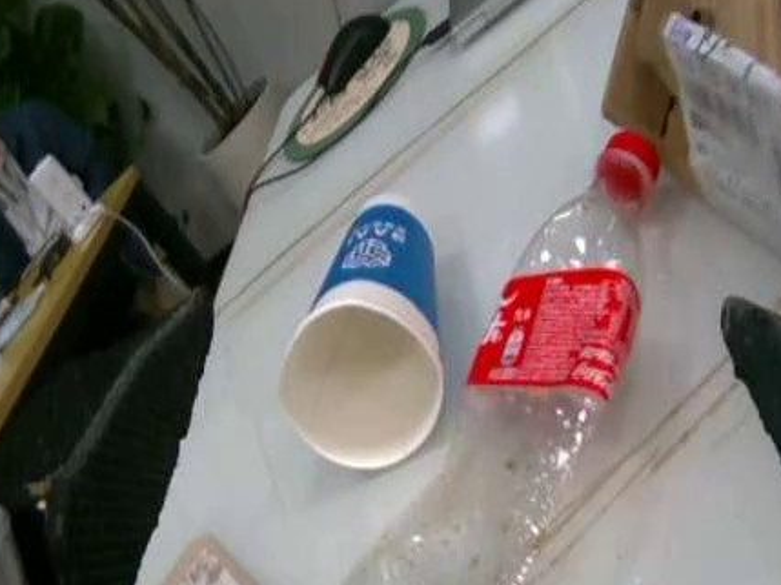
A grasp on the white-and-blue paper cup at 372,341 requires a jaw opening of about 0.074 m.
The camera is separated from the white-and-blue paper cup at 372,341 by 0.328 m.
The distance between the camera and the crushed red-labelled bottle at 528,427 comes out to 0.248 m.
